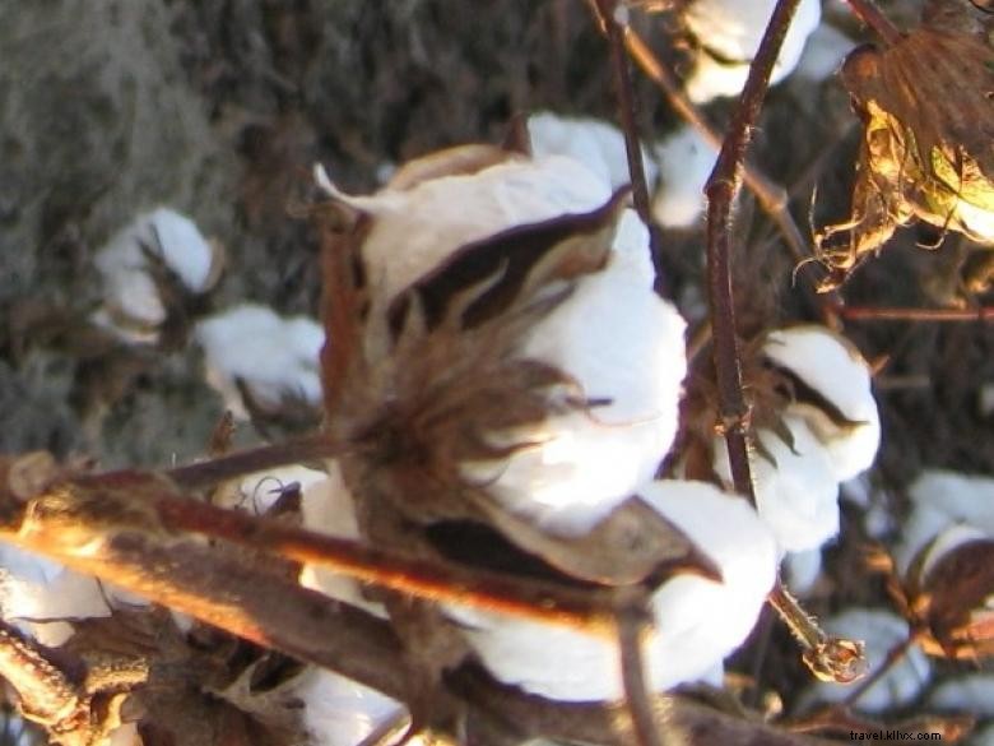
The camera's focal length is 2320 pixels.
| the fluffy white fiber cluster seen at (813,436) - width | 4 cm. |
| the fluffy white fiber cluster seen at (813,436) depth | 57 cm. |
